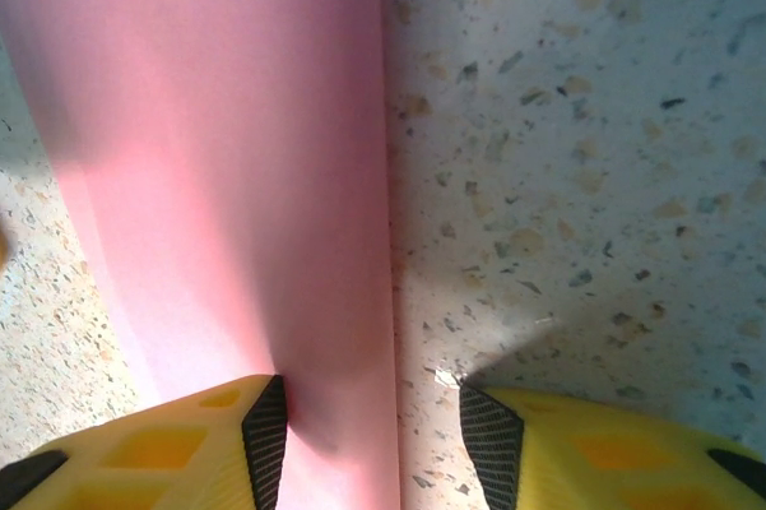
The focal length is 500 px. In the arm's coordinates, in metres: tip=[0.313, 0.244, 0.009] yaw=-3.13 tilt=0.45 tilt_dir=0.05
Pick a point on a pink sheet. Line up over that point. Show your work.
Pink sheet: at (194, 42)
Where the gripper would land: (386, 394)
Error right in the image ≈ -0.032 m
Error up in the image ≈ 0.061 m
Image right, in the arm's axes = (cos(yaw), sin(yaw)) = (cos(-3.13), sin(-3.13)) = (-1.000, -0.012)
Image up, in the arm's axes = (-sin(yaw), cos(yaw)) = (0.012, -1.000)
Move = error right × image right + error up × image up = -0.032 × (-1.000, -0.012) + 0.061 × (0.012, -1.000) = (0.033, -0.061) m
Target = tip + move = (0.313, 0.244) + (0.033, -0.061) = (0.346, 0.183) m
Length of the move = √(0.033² + (-0.061)²) = 0.069 m
Lined up before moving (within 0.02 m)? 0.069 ≥ 0.02, so no
